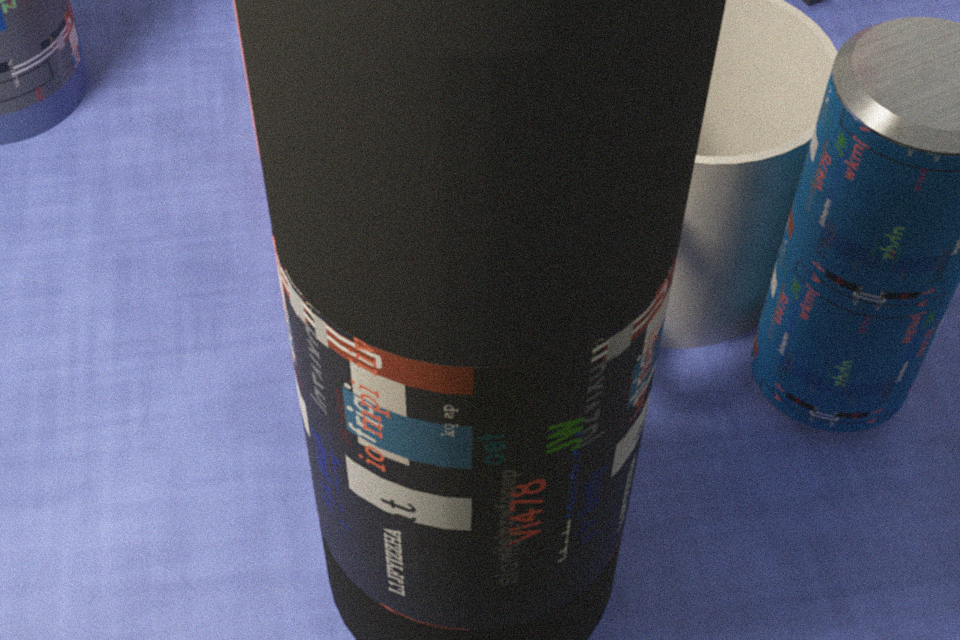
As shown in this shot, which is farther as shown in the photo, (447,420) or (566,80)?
(447,420)

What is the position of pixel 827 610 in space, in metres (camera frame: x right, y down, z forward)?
(0.104, 0.087, 0.393)

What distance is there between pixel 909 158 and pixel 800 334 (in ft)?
0.272

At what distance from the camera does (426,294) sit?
240 millimetres

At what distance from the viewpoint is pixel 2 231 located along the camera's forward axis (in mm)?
485

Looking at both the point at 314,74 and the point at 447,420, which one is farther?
the point at 447,420

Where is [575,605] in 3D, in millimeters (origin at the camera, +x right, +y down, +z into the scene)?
(26, 77, 356)

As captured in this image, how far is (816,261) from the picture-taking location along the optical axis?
0.380m

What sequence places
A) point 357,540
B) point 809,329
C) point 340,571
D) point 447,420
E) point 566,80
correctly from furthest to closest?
point 809,329 > point 340,571 > point 357,540 > point 447,420 > point 566,80

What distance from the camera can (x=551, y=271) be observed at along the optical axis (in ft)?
0.775

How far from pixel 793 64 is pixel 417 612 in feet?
0.738

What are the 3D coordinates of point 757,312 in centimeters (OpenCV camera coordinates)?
(9.6, -0.3, 45.4)

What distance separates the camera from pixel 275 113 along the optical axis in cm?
22.8

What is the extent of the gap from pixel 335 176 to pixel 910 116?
174 mm

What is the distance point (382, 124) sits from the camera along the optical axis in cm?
21.0

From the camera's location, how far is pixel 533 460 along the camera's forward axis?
0.933 feet

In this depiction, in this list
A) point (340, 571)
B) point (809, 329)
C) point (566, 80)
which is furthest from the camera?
point (809, 329)

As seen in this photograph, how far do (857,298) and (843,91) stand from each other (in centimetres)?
6.5

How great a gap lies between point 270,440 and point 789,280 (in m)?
0.173

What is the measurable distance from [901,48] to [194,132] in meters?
0.282

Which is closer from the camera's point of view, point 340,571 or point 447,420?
point 447,420

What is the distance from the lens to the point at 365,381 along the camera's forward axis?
269mm

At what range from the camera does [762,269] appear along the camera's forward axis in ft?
1.421
